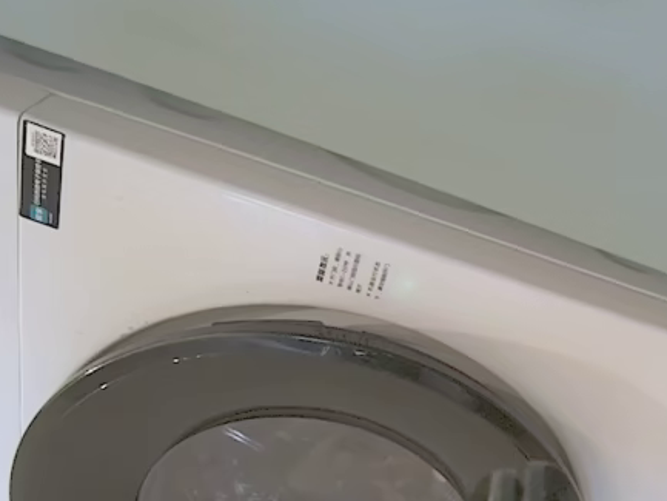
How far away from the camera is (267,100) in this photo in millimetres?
507

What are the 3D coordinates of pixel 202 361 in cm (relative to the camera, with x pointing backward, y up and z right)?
(-57.2, -8.2, -9.1)

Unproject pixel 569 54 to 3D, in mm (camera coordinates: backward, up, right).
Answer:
(-461, 122, 145)

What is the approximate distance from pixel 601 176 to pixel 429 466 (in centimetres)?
28.5

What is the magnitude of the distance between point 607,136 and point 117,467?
47.5 cm

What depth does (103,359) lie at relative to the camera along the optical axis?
0.60 m

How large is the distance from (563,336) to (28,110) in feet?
1.26

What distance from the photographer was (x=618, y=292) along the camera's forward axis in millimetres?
523

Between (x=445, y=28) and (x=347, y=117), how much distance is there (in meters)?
0.08

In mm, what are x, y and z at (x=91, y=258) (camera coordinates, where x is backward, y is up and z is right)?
(-570, -9, -161)

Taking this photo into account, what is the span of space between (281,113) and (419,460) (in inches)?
11.76

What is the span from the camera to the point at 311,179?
20.89 inches

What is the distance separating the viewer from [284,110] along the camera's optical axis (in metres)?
0.51

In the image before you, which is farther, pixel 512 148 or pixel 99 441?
pixel 99 441

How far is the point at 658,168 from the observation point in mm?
479

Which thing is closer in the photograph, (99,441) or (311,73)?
(311,73)

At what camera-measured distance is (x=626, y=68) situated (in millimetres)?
458

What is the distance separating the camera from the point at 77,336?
1.979ft

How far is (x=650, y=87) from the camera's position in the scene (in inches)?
18.08

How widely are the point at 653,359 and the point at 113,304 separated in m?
0.40

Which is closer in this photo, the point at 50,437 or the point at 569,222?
the point at 569,222
